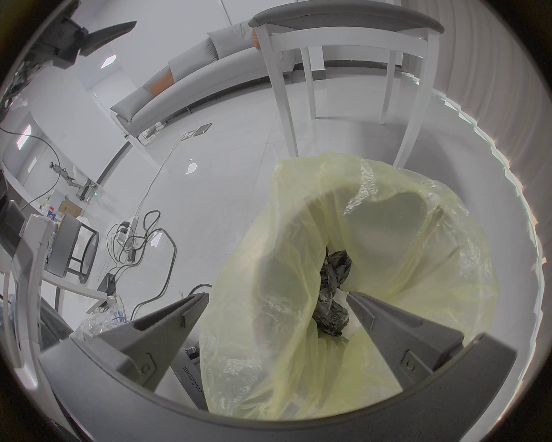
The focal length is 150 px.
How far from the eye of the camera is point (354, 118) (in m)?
0.585

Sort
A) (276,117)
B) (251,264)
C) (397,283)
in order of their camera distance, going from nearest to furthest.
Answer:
(251,264)
(397,283)
(276,117)

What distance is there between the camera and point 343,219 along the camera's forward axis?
13.9cm

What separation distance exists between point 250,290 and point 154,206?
827 millimetres

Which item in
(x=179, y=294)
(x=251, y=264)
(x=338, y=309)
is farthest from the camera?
(x=179, y=294)

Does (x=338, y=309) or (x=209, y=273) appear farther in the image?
(x=209, y=273)

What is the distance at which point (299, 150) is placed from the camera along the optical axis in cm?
55.0

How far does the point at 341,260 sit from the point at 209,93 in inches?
72.37

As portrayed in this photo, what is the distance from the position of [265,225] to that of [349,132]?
0.643 m

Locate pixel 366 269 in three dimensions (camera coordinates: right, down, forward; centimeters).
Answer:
(11.8, 6.2, 16.8)

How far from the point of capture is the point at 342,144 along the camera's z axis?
1.675ft

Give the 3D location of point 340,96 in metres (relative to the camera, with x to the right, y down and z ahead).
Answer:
(0.421, -0.806, 0.744)

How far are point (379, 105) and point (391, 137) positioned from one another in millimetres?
382

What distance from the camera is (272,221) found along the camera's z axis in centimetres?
12.6

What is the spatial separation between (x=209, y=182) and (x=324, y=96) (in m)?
0.907

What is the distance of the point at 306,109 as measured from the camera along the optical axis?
2.361ft

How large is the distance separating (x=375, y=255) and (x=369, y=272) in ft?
0.117

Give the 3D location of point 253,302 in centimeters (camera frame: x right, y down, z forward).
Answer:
(-1.7, 6.1, 10.3)

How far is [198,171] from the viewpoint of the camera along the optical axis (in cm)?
67.0

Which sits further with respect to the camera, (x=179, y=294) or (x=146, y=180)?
(x=146, y=180)

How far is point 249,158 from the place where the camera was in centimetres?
60.5

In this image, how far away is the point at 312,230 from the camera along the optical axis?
0.137 metres

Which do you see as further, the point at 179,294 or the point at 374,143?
the point at 374,143
